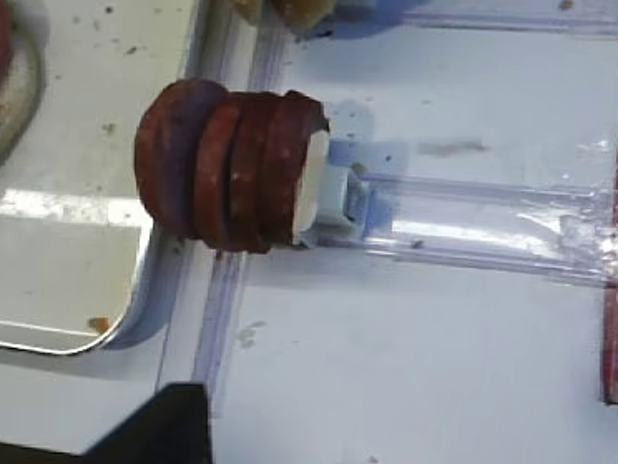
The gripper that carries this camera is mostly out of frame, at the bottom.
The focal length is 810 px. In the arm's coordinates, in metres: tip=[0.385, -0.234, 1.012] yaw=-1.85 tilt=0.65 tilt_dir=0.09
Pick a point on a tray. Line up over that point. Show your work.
Tray: at (34, 265)
Spot straight below the gripper: (554, 423)
Error right in the image ≈ -0.228 m
Error up in the image ≈ 0.068 m
Image right, in the arm's axes = (cos(yaw), sin(yaw)) = (cos(-1.85), sin(-1.85)) = (-0.276, -0.961)
Image up, in the arm's axes = (-sin(yaw), cos(yaw)) = (0.961, -0.276)
Move = error right × image right + error up × image up = -0.228 × (-0.276, -0.961) + 0.068 × (0.961, -0.276) = (0.128, 0.200) m
Target = tip + move = (0.385, -0.234) + (0.128, 0.200) = (0.513, -0.034) m
Distance to move = √(0.128² + 0.200²) = 0.237 m
Lined up to begin with (within 0.02 m)? 0.237 ≥ 0.02, so no
